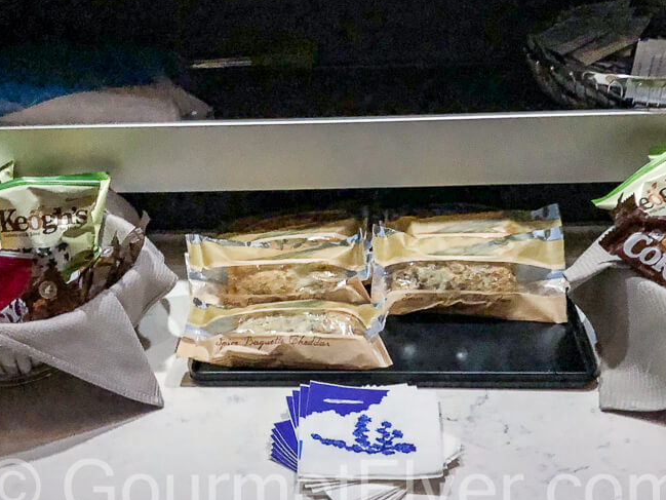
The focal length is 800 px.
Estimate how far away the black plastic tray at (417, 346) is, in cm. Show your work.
Edges: (190, 361), (595, 361)
Actual size ≈ 39.0 cm
Size in pixels = 595 − 190 = 405 px
Distance = focal length × actual size ÷ size in pixels = 800 × 39.0 ÷ 405 = 77.0 cm
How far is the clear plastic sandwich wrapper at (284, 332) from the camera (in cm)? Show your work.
Edges: (178, 341), (386, 347)
Actual size ≈ 19.7 cm
Size in pixels = √((386 − 178)² + (347 − 341)²) = 208 px
Distance = focal length × actual size ÷ size in pixels = 800 × 19.7 ÷ 208 = 75.8 cm
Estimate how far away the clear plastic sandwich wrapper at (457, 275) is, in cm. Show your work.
Edges: (372, 275), (567, 282)
Actual size ≈ 19.8 cm
Size in pixels = √((567 − 372)² + (282 − 275)²) = 195 px
Distance = focal length × actual size ÷ size in pixels = 800 × 19.8 ÷ 195 = 81.2 cm
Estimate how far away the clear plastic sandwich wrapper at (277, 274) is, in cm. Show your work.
Edges: (186, 272), (370, 271)
Actual size ≈ 19.1 cm
Size in pixels = √((370 − 186)² + (272 − 271)²) = 184 px
Distance = focal length × actual size ÷ size in pixels = 800 × 19.1 ÷ 184 = 83.0 cm
